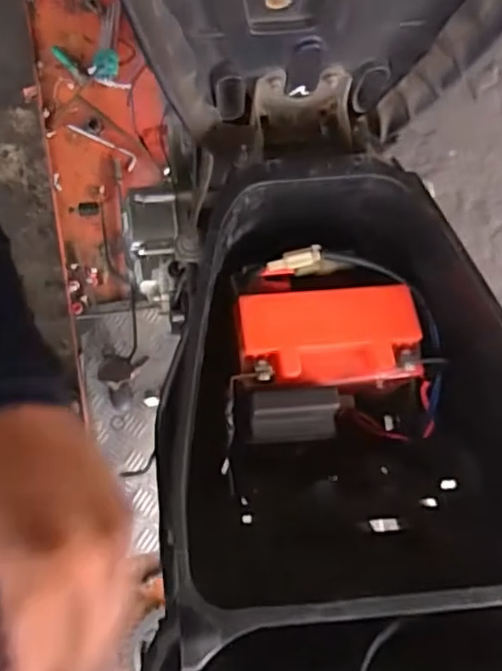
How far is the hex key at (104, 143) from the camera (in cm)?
116.8
